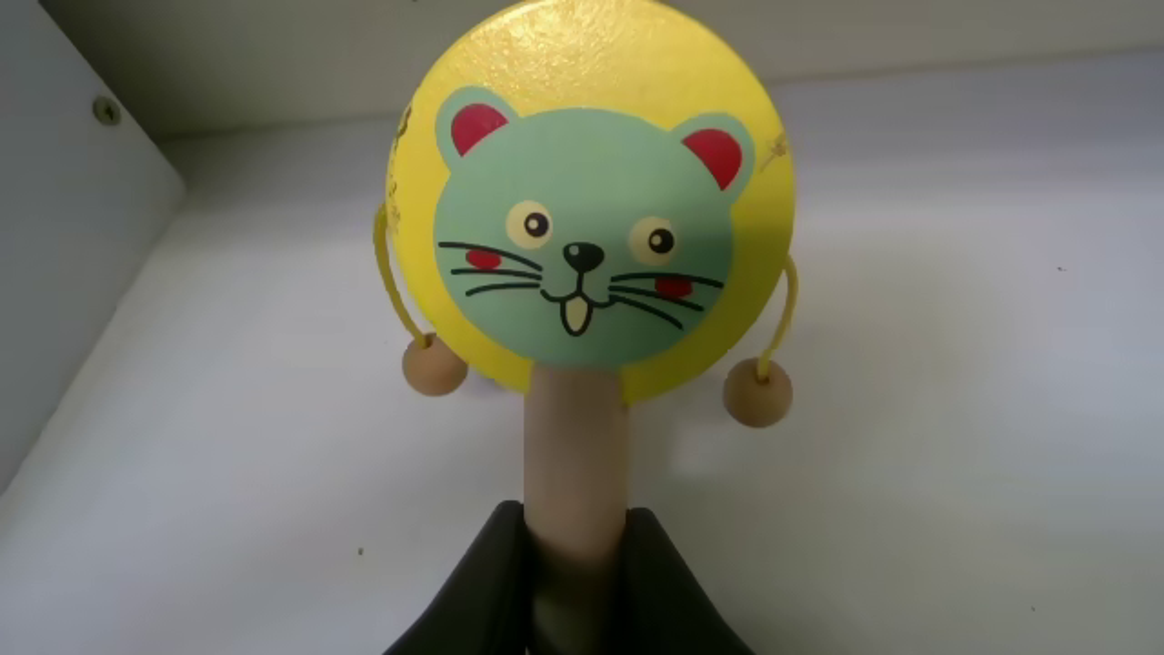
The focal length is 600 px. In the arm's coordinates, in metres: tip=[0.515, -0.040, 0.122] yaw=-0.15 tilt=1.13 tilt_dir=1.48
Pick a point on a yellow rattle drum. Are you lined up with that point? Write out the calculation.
Yellow rattle drum: pixel (586, 230)
Spot straight below the gripper: (580, 516)
Offset right in the image ≈ 0.005 m
Offset up in the image ≈ 0.020 m
Image right, in the arm's axes = (cos(yaw), sin(yaw)) = (cos(-0.15), sin(-0.15)) = (0.989, -0.149)
Image up, in the arm's axes = (-sin(yaw), cos(yaw)) = (0.149, 0.989)
Move = offset right × image right + offset up × image up = 0.005 × (0.989, -0.149) + 0.020 × (0.149, 0.989) = (0.008, 0.019) m
New position = tip + move = (0.515, -0.040) + (0.008, 0.019) = (0.523, -0.021) m
Length of the move = √(0.008² + 0.019²) = 0.021 m
Lined up (within 0.02 m)? 0.021 ≥ 0.02, so no
